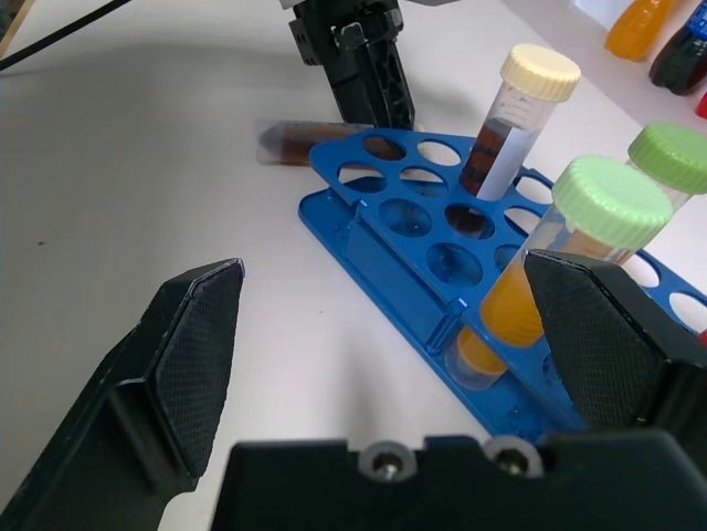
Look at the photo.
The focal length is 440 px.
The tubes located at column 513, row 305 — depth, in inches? 6.2 in
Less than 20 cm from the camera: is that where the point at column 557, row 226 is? Yes
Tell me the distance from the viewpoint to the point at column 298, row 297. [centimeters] 22.9 cm
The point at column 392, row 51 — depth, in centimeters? 26.8 cm
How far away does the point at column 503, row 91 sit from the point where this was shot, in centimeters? 20.6 cm
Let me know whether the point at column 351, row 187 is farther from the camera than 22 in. No
